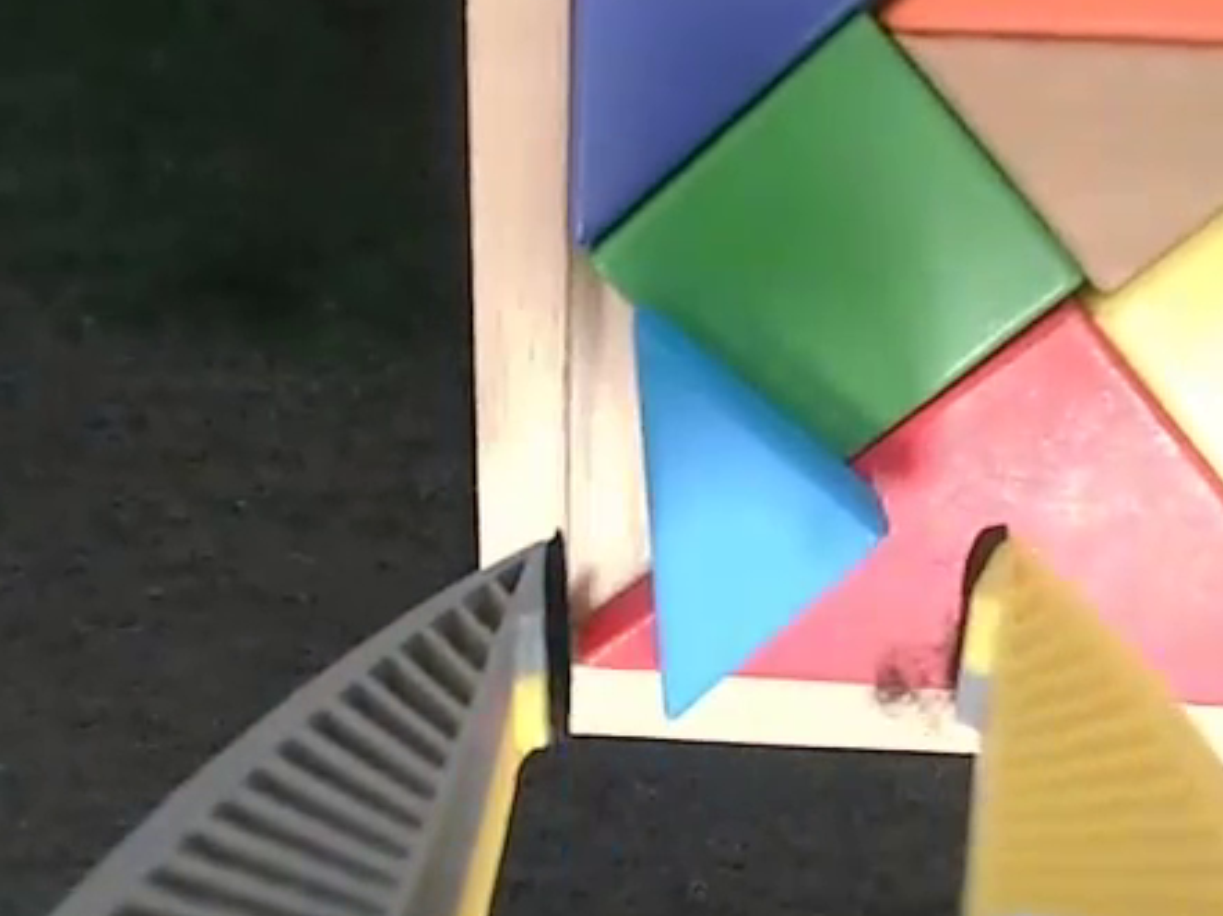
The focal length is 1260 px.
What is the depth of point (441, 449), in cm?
14.5
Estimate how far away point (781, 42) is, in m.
0.119
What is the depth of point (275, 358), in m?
0.141
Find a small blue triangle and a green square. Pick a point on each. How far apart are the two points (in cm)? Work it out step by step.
Small blue triangle: pixel (762, 516), depth: about 12.3 cm
Green square: pixel (842, 244), depth: about 12.6 cm
Gap in the image plane: about 2.8 cm
Depth gap = 12.6 - 12.3 = 0.3 cm
Distance = sqrt(gap in the image plane^2 + depth gap^2) = sqrt(2.8^2 + 0.3^2) = 2.8 cm
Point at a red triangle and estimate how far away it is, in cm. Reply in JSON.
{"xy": [1052, 446], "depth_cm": 13.7}
